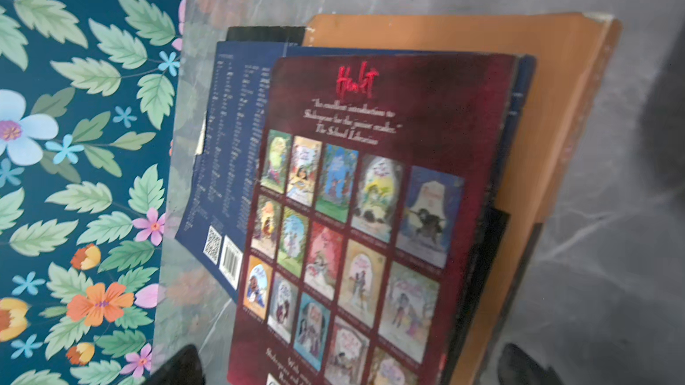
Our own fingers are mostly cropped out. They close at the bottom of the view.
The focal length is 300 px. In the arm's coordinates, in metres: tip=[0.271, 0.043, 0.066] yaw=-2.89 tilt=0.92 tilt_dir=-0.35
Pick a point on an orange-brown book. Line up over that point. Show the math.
Orange-brown book: at (547, 92)
Spot straight below the gripper: (404, 329)
Error right in the image ≈ 0.043 m
Error up in the image ≈ 0.082 m
Image right, in the arm's axes = (cos(yaw), sin(yaw)) = (cos(-2.89), sin(-2.89)) = (-0.969, -0.249)
Image up, in the arm's axes = (-sin(yaw), cos(yaw)) = (0.249, -0.969)
Move = error right · image right + error up · image up = 0.043 · (-0.969, -0.249) + 0.082 · (0.249, -0.969) = (-0.021, -0.090) m
Target = tip + move = (0.271, 0.043) + (-0.021, -0.090) = (0.250, -0.047) m
Length of the move = √((-0.021)² + (-0.090)²) = 0.092 m
Lined up already (within 0.02 m)? 0.092 ≥ 0.02, so no
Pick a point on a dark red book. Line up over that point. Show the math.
Dark red book: at (362, 231)
Spot straight below the gripper: (404, 329)
Error right in the image ≈ -0.020 m
Error up in the image ≈ 0.034 m
Image right, in the arm's axes = (cos(yaw), sin(yaw)) = (cos(-2.89), sin(-2.89)) = (-0.969, -0.249)
Image up, in the arm's axes = (-sin(yaw), cos(yaw)) = (0.249, -0.969)
Move = error right · image right + error up · image up = -0.020 · (-0.969, -0.249) + 0.034 · (0.249, -0.969) = (0.028, -0.028) m
Target = tip + move = (0.271, 0.043) + (0.028, -0.028) = (0.299, 0.015) m
Length of the move = √(0.028² + (-0.028)²) = 0.040 m
Lined up already (within 0.02 m)? 0.040 ≥ 0.02, so no
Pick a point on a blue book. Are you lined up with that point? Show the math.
Blue book: at (235, 161)
Spot straight below the gripper: (404, 329)
Error right in the image ≈ -0.167 m
Error up in the image ≈ 0.074 m
Image right, in the arm's axes = (cos(yaw), sin(yaw)) = (cos(-2.89), sin(-2.89)) = (-0.969, -0.249)
Image up, in the arm's axes = (-sin(yaw), cos(yaw)) = (0.249, -0.969)
Move = error right · image right + error up · image up = -0.167 · (-0.969, -0.249) + 0.074 · (0.249, -0.969) = (0.180, -0.030) m
Target = tip + move = (0.271, 0.043) + (0.180, -0.030) = (0.451, 0.013) m
Length of the move = √(0.180² + (-0.030)²) = 0.182 m
Lined up (within 0.02 m)? 0.182 ≥ 0.02, so no
